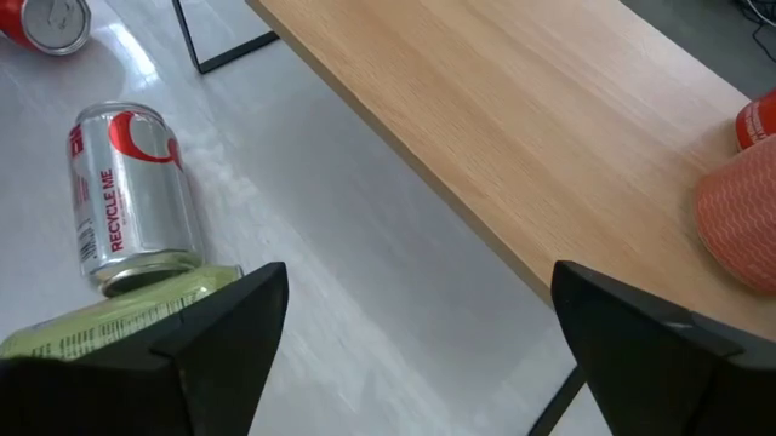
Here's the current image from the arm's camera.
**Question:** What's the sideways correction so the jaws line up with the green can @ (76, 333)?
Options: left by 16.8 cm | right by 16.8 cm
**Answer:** left by 16.8 cm

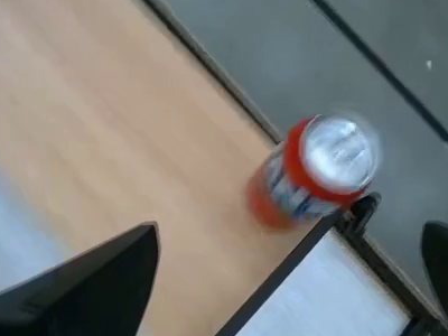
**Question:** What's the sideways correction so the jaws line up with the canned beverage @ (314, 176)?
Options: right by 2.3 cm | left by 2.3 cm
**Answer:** right by 2.3 cm

